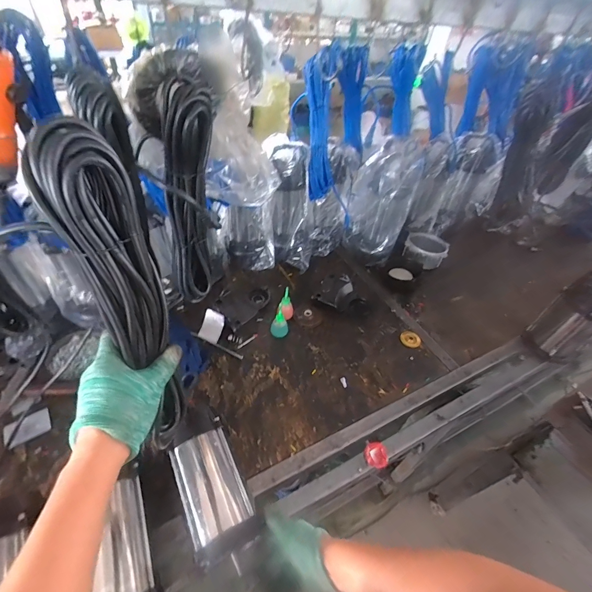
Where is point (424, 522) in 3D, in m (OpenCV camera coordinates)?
(0.535, 0.943, 1.332)

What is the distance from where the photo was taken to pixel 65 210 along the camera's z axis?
26.5cm

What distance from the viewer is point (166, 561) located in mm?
569

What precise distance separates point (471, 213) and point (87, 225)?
1559mm

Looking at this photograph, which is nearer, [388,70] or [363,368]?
[363,368]

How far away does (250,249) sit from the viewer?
3.614ft

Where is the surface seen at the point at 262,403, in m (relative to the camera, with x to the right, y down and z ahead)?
(-0.082, 0.263, 0.778)

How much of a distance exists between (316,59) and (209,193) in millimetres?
519

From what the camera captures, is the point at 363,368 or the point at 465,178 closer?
the point at 363,368

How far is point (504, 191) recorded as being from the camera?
1.021 metres

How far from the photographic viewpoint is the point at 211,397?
0.792 metres

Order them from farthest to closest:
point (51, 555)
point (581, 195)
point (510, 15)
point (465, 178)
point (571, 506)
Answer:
point (581, 195) → point (465, 178) → point (571, 506) → point (510, 15) → point (51, 555)

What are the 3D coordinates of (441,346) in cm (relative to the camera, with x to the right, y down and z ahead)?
(43.6, 15.1, 96.0)

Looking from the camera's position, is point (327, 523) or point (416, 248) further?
point (327, 523)

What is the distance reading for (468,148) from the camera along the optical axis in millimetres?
1242

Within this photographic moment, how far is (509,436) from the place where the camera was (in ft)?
5.349

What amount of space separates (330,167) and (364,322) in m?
0.505

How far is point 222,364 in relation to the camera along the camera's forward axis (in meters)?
0.867

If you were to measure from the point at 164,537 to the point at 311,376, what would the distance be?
0.453 m

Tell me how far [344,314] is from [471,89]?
0.985m

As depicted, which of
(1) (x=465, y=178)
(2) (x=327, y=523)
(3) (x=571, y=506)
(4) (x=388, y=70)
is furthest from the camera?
(2) (x=327, y=523)

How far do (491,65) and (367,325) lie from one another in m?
0.993

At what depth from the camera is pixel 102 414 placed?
1.026 feet
